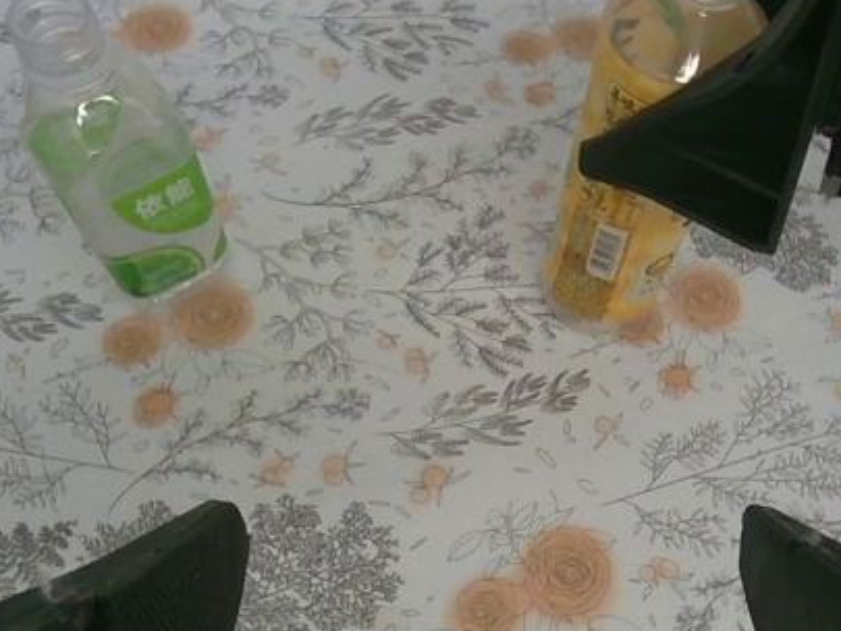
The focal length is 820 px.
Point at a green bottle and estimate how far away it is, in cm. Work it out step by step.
Pixel: (104, 129)
Edge pixels: (47, 176), (171, 100)
Size in pixels = sqrt((171 - 47)^2 + (176 - 100)^2) = 145 px
Physical size: about 5.8 cm
Distance from the camera = focal length * physical size / size in pixels = 820 * 5.8 / 145 = 32.8 cm
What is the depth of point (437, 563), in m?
0.378
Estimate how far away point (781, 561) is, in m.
0.126
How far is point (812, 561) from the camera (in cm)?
11.6
